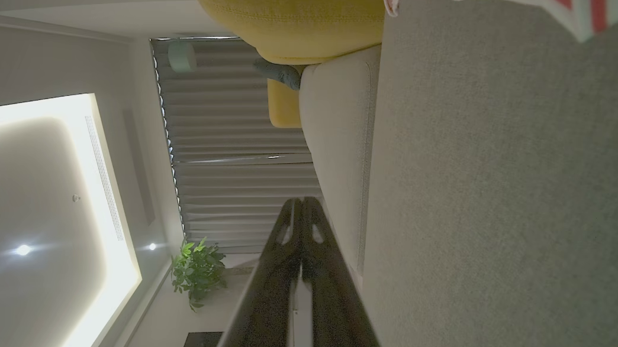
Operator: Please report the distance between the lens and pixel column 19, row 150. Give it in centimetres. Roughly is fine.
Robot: Its depth is about 201 centimetres.
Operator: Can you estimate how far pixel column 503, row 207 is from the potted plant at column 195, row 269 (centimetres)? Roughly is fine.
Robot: That's roughly 376 centimetres.
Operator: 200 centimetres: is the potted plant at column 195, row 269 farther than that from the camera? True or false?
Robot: true
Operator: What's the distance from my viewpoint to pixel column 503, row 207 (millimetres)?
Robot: About 159 millimetres.
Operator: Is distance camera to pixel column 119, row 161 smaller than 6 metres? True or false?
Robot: true
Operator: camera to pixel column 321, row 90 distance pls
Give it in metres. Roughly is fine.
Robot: Approximately 1.15 metres.
